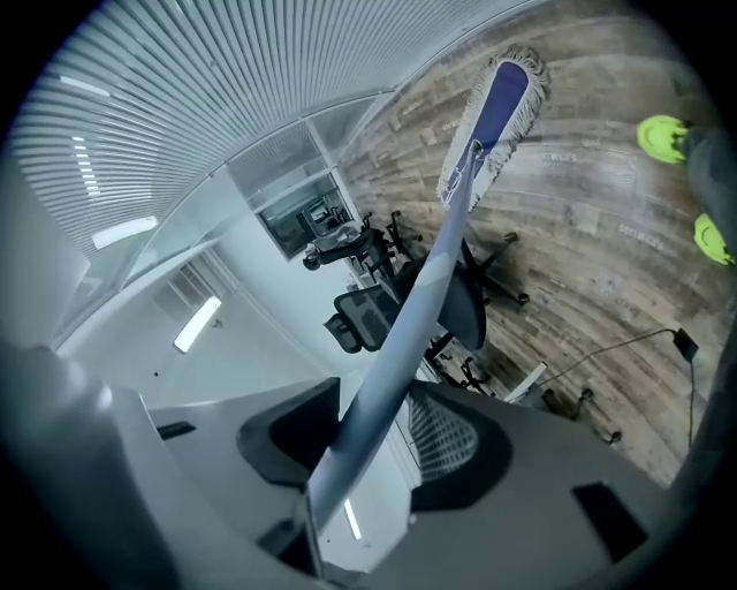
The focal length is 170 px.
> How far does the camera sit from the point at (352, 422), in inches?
3.5 inches.
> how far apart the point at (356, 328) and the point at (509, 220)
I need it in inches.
48.8 inches.
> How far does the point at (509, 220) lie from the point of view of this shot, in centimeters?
77.5 centimeters.
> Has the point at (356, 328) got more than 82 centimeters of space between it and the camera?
Yes.
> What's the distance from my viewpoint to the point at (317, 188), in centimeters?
352.8 centimeters.
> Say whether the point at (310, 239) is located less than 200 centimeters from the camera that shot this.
No.
